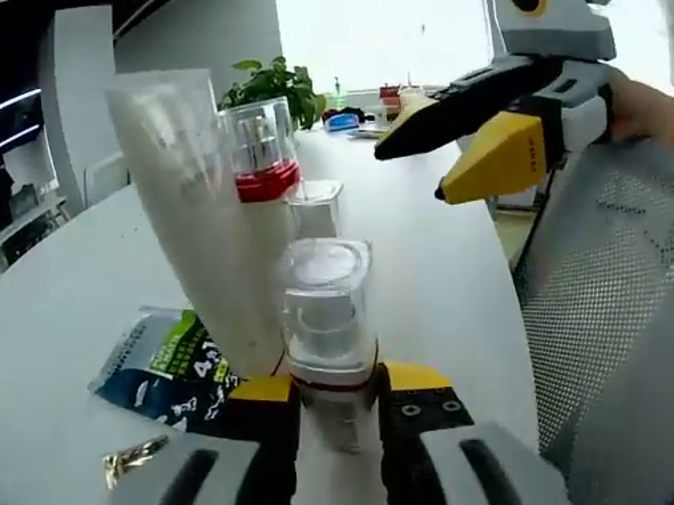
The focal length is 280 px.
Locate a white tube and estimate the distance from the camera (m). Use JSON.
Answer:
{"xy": [196, 218], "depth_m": 0.090}

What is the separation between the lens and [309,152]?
0.761 m

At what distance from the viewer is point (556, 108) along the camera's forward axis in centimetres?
7.8

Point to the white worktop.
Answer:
[36, 318]

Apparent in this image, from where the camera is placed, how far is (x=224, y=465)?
48 millimetres

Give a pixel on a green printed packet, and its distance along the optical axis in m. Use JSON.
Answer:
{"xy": [162, 358], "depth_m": 0.189}

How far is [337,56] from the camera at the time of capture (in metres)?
1.927

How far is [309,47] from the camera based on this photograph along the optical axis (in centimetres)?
192.0

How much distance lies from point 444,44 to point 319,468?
8.145ft

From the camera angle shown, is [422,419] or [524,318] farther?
[524,318]

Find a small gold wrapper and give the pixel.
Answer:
(132, 460)

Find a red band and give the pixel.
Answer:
[267,185]

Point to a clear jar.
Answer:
(329, 315)

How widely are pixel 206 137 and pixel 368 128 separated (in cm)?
105.8

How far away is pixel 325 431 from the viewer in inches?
4.24

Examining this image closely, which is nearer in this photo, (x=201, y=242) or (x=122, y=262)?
(x=201, y=242)

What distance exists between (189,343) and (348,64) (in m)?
2.396

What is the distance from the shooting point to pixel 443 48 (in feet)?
5.493

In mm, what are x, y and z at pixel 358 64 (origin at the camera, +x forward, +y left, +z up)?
(1932, -180, 1539)

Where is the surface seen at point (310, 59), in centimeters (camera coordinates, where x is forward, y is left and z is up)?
(198.0, 22.5, 164.4)

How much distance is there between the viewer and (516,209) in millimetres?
1851

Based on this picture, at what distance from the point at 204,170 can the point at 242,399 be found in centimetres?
8.5

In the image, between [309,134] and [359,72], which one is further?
[359,72]
